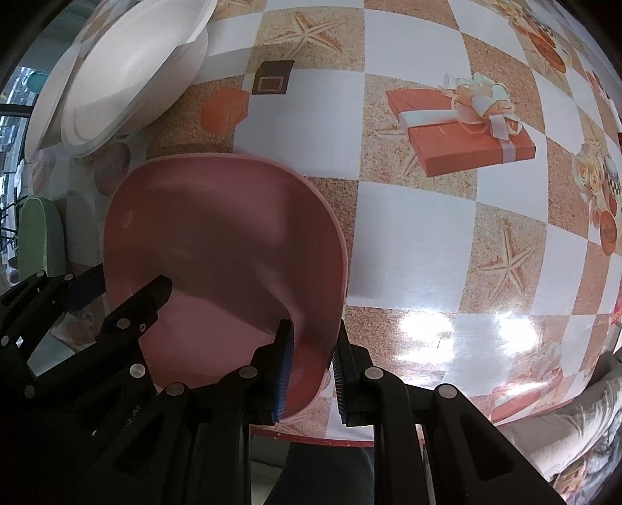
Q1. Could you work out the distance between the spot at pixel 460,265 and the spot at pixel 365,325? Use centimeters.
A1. around 7.1 cm

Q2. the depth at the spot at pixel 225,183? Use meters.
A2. around 0.109 m

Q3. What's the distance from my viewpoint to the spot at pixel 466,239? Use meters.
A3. around 0.120 m

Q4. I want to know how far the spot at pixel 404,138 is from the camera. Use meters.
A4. around 0.113 m

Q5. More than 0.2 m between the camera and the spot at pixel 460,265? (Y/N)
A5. N

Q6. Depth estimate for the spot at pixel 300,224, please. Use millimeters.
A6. around 111 mm

